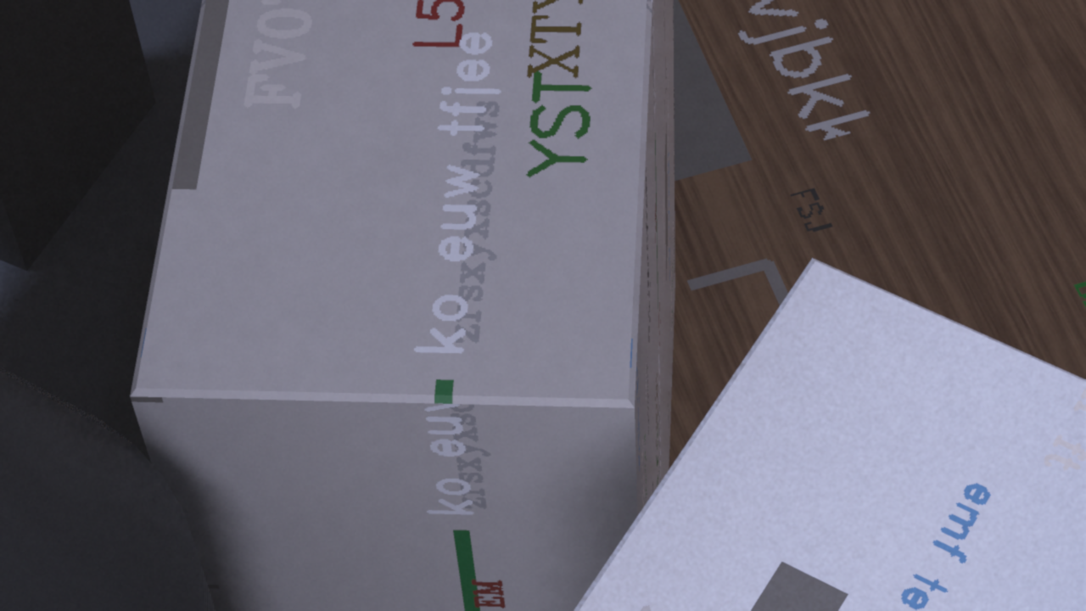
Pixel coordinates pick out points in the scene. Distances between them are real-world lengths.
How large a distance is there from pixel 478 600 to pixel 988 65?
287 millimetres

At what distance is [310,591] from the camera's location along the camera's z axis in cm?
37.4

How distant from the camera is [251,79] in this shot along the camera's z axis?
36.4 centimetres

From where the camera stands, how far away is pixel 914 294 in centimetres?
57.6

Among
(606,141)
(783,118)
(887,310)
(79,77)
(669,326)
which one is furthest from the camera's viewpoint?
(783,118)

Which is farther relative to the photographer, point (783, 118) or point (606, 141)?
point (783, 118)

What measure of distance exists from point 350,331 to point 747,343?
0.244 m

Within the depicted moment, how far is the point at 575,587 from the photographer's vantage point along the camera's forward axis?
368 millimetres

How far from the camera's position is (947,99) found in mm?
609

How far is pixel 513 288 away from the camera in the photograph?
0.340 metres

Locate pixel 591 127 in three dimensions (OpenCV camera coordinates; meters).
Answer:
(0.007, -0.025, 0.356)

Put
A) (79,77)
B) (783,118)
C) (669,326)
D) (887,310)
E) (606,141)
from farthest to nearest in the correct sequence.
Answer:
1. (783,118)
2. (79,77)
3. (669,326)
4. (606,141)
5. (887,310)

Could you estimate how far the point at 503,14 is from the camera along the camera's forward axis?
0.369 metres

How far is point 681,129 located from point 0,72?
16.3 centimetres

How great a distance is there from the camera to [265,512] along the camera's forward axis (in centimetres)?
35.6

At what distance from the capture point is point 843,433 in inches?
12.16

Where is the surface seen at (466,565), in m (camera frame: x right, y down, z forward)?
(-0.011, 0.037, 0.365)

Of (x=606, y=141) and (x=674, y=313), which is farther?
(x=674, y=313)

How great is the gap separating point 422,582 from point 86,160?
9.64 inches

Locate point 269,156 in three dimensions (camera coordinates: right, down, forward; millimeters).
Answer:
(-38, -21, 356)

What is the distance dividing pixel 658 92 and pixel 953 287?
0.182 metres

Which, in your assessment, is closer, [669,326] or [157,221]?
[669,326]

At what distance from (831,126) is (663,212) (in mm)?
153
